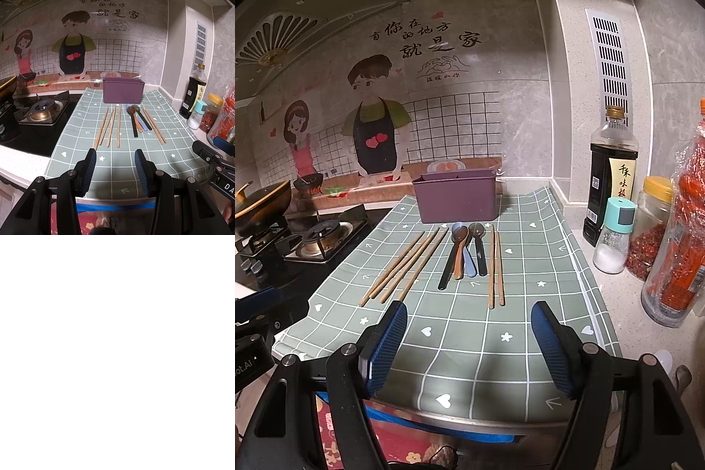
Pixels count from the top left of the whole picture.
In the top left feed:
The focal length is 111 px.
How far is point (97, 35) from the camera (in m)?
0.463
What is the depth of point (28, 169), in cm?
20.8
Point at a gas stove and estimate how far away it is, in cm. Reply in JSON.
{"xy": [42, 112], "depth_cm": 37.1}
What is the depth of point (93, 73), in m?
0.602
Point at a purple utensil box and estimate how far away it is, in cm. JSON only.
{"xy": [123, 93], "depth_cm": 48.4}
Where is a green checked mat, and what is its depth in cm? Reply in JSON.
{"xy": [114, 162], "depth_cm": 26.0}
